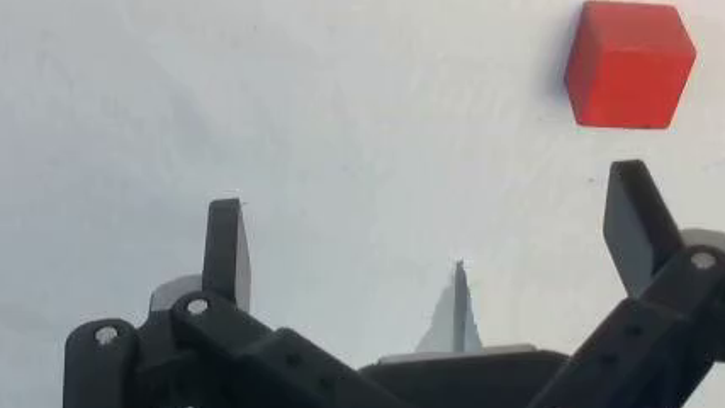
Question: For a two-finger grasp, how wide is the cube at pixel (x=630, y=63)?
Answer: 7.0 centimetres

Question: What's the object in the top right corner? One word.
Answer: Cube

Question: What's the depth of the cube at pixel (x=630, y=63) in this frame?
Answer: 53.5 centimetres

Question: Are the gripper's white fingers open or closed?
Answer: Open, but they're black, not white.

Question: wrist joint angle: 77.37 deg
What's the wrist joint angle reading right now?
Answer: 77.37 deg

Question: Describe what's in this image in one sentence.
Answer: A black two-fingered gripper is open over a white surface, with a red block near the top right.

